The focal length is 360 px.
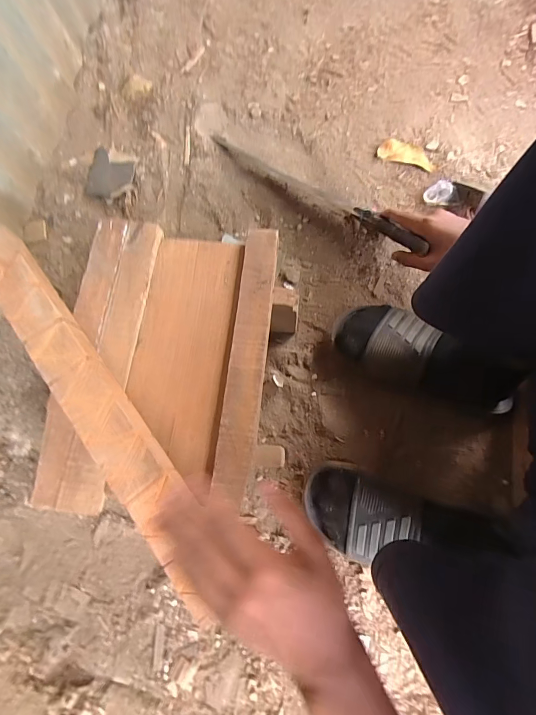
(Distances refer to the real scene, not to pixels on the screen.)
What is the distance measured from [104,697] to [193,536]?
36.6cm

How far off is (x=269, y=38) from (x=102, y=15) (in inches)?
13.87

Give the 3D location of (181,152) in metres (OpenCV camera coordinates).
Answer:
(-0.160, -0.379, 0.656)

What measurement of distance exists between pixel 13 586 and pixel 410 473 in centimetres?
56.0

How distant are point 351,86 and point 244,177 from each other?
289 mm

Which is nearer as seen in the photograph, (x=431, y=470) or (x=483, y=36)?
(x=431, y=470)

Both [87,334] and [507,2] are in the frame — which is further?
[507,2]

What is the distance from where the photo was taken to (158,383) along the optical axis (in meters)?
0.423

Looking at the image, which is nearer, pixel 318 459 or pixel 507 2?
pixel 318 459

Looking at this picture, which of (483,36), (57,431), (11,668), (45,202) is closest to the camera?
(57,431)

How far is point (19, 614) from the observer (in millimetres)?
464

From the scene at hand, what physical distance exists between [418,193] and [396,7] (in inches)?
18.27

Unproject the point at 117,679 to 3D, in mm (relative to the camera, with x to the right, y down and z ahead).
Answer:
(-188, 400, 441)

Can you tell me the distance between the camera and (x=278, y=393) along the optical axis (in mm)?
530

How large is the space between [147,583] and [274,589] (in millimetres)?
322

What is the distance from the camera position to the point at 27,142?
0.588m

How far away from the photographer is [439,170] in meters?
0.618

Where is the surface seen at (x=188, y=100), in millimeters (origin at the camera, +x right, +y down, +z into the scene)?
(-151, -488, 675)

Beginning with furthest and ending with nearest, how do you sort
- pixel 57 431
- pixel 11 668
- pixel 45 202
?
1. pixel 45 202
2. pixel 11 668
3. pixel 57 431

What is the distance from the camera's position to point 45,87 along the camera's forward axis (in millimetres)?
606

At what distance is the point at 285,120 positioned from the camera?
67.8cm

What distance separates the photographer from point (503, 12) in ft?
2.399

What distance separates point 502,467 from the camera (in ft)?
1.650
